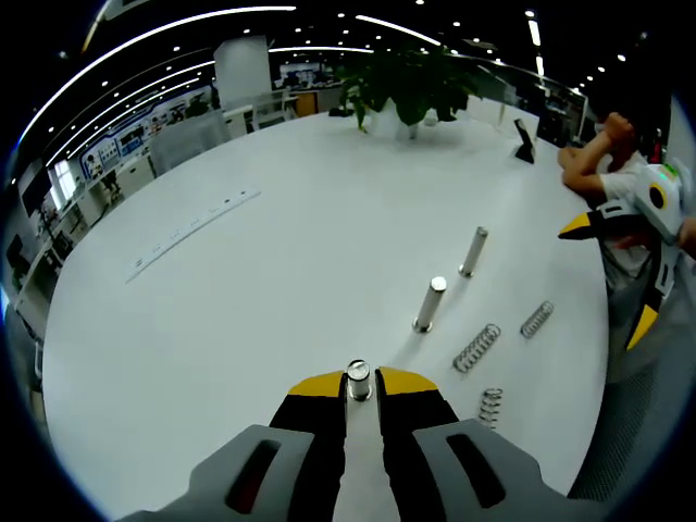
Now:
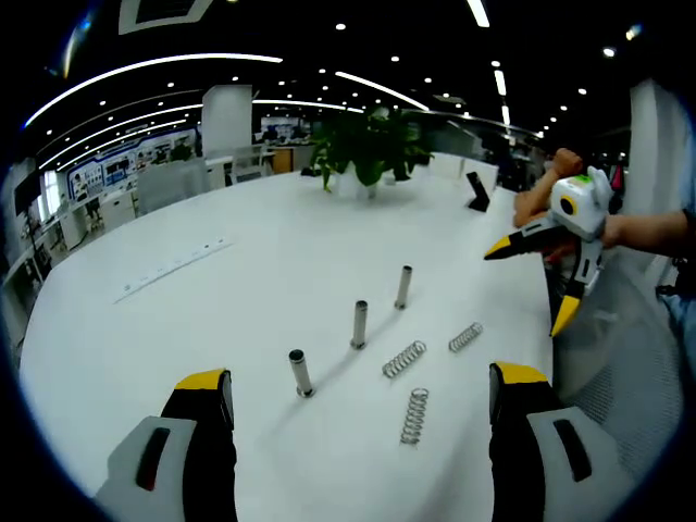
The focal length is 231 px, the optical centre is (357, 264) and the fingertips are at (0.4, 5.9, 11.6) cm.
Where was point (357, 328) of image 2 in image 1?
[426, 310]
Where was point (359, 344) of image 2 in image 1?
[424, 326]
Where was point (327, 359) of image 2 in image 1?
[390, 346]
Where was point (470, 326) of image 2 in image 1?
[541, 306]
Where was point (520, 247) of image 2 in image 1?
[598, 229]
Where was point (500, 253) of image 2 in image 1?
[578, 233]
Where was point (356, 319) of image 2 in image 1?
[427, 299]
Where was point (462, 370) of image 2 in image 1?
[535, 361]
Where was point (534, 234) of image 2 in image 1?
[614, 217]
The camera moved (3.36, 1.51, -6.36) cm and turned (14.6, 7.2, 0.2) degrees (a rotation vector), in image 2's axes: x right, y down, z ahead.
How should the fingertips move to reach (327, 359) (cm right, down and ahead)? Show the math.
Match in image 1: (390, 346)
Lens distortion: small
With the camera's turn undone = (390, 346) rotated by (-14.6, -7.2, -0.2) degrees = (364, 419)
Disparity in y = 419 - 359 = 60 px
Pixels from centre = 419 - 264 = 155 px
Depth = (focal length · move down - pixels from centre · move ahead) / disparity = (231 · 1.51 - 155 · (-6.36)) / 60 = (348.81 - (-985.8)) / 60 = 1334.61 / 60 = 22.2 cm
Right of the camera ≈ -3.1 cm
Down from the camera ≈ 9.9 cm
From the fingertips = (right, down, depth) - fingertips = (-3.1, 9.9, 22.2) - (0.4, 5.9, 11.6) = (-3.5, 4.0, 10.6) cm
If I closed now, would that point be between the fingertips? no
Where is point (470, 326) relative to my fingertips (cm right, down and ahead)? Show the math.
Match in image 1: (541, 306)
Lens distortion: too large to triangulate
Depth ≈ 25.4 cm
Right of the camera ≈ 13.9 cm
Down from the camera ≈ 7.8 cm
From the fingertips = (right, down, depth) - fingertips = (13.9, 7.8, 25.4) - (0.4, 5.9, 11.6) = (13.5, 1.9, 13.8) cm
If I closed now, would that point be between the fingertips? no
